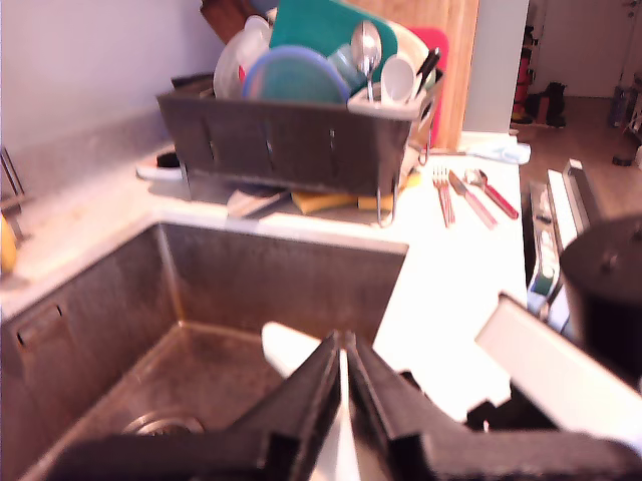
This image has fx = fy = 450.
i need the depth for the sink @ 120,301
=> 649 mm
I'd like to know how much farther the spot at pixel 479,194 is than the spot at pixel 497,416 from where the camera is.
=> 487 mm
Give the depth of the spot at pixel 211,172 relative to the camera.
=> 660 mm
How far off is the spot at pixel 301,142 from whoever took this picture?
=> 570 mm
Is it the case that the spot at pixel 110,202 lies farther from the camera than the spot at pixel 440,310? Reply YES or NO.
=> YES
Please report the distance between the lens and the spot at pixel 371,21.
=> 552 mm
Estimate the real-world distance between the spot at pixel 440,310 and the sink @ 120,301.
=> 456 mm
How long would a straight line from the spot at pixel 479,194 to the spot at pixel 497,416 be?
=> 535 mm
